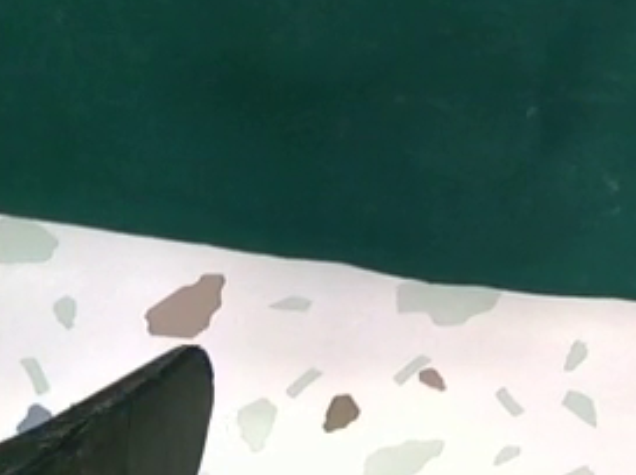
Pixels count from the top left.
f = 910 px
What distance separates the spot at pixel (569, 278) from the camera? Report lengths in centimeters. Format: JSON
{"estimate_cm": 22.1}
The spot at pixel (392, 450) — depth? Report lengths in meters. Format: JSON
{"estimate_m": 0.248}
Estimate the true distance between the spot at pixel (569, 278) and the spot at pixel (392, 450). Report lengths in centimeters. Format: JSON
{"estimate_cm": 6.9}
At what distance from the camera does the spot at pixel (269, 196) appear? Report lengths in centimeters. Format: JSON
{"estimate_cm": 21.2}
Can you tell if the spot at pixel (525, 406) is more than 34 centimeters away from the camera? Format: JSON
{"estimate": false}
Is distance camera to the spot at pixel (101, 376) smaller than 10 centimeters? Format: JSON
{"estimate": false}
